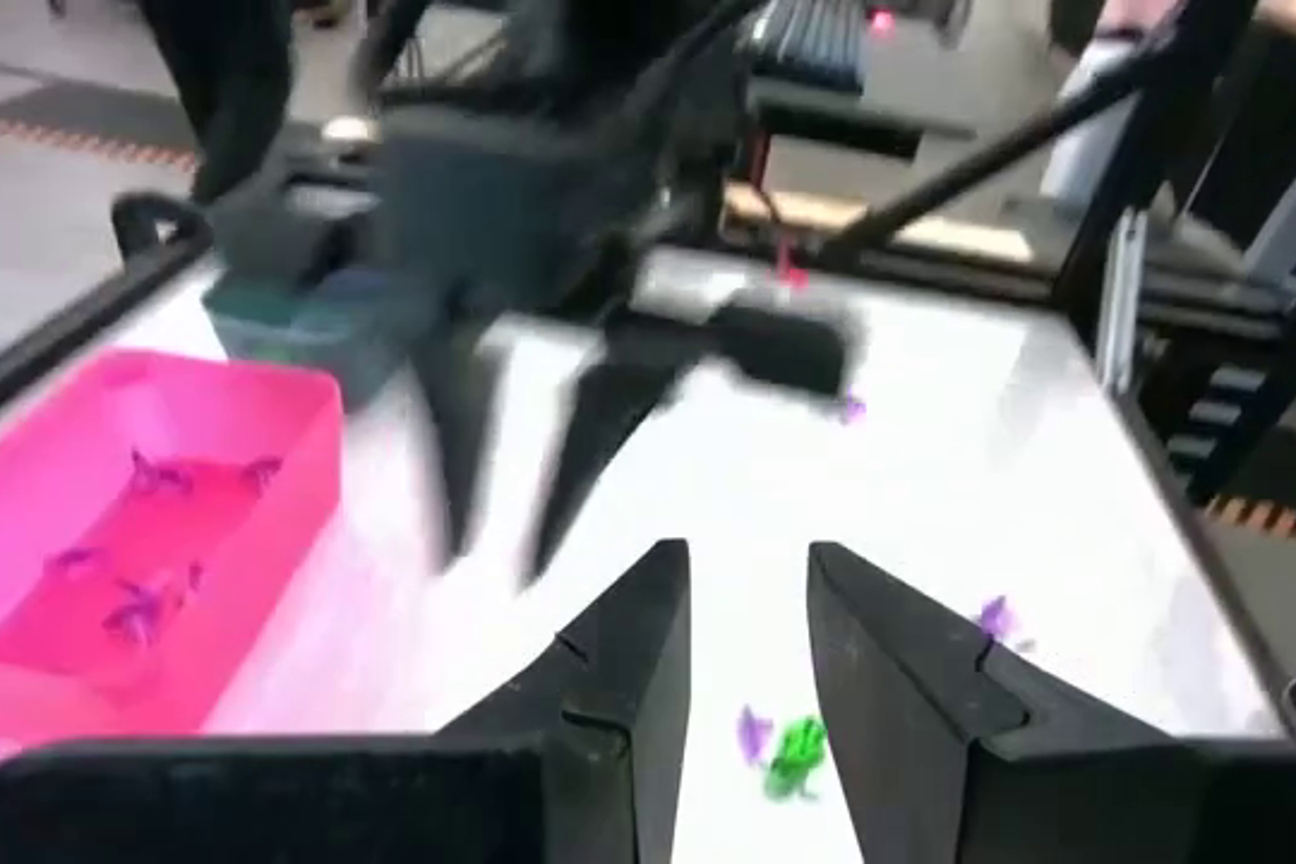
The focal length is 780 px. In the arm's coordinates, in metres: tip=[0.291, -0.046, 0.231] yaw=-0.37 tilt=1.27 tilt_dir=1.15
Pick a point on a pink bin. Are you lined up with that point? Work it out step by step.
Pink bin: at (111, 541)
Where the gripper would land if it went straight down: below the image
Gap right in the image ≈ -0.258 m
Gap up in the image ≈ 0.197 m
Image right, in the arm's axes = (cos(yaw), sin(yaw)) = (cos(-0.37), sin(-0.37)) = (0.932, -0.362)
Image up, in the arm's axes = (-sin(yaw), cos(yaw)) = (0.362, 0.932)
Move = gap right × image right + gap up × image up = -0.258 × (0.932, -0.362) + 0.197 × (0.362, 0.932) = (-0.169, 0.277) m
Goal = tip + move = (0.291, -0.046) + (-0.169, 0.277) = (0.122, 0.231) m
Length of the move = √((-0.169)² + 0.277²) = 0.324 m
Lined up (within 0.02 m)? 0.324 ≥ 0.02, so no
